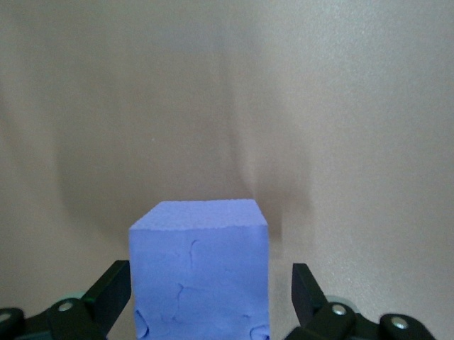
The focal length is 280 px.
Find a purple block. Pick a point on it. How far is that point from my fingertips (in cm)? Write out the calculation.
Where the fingertips would meet: at (211, 276), depth: about 16.4 cm
Purple block: at (199, 253), depth: about 11.5 cm
Ahead = object depth - fingertip depth = 11.5 - 16.4 = -4.9 cm
Right of the fingertips: about -0.2 cm
Down from the fingertips: about -2.9 cm
Straight-line distance = sqrt(ahead^2 + right^2 + down^2) = sqrt((-4.9)^2 + (-0.2)^2 + (-2.9)^2) = 5.7 cm
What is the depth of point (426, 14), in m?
0.15
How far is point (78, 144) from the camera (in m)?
0.19
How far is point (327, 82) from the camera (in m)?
0.16
